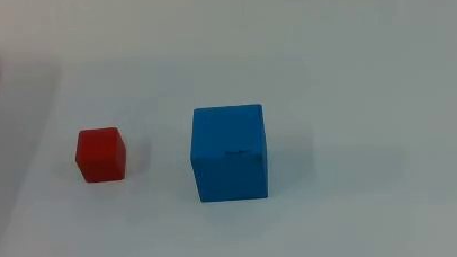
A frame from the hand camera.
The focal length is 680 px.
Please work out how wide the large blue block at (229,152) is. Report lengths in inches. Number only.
2.0

